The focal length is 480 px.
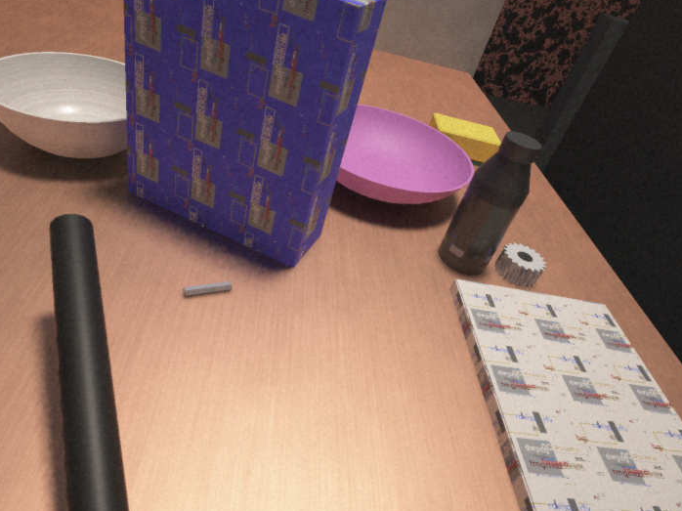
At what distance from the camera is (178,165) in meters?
0.382

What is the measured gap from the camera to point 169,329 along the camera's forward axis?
0.314 m

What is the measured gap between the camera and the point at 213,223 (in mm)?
400

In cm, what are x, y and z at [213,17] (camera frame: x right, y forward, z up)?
(-8.1, 30.9, 15.2)

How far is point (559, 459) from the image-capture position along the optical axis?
0.972 ft

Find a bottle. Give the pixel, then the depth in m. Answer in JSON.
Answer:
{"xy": [490, 205], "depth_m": 0.405}

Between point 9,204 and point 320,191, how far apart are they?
0.239 metres

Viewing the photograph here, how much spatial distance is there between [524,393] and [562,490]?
0.219 feet

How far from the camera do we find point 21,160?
41.3 cm

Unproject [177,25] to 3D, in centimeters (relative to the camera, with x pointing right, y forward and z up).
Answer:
(-10.8, 32.1, 15.2)

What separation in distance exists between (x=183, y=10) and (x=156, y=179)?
13.6 cm

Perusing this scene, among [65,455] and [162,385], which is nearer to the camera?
[65,455]

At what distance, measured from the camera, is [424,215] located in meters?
0.513

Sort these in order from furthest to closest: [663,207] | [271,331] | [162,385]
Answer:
[663,207]
[271,331]
[162,385]

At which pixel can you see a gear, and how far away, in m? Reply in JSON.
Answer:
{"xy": [520, 265], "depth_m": 0.444}

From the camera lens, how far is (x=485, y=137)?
2.088 ft

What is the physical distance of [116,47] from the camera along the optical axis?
0.660m

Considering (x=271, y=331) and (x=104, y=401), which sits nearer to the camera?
(x=104, y=401)

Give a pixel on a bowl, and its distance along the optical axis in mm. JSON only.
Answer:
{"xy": [61, 98], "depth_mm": 476}

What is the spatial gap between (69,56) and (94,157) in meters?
0.123
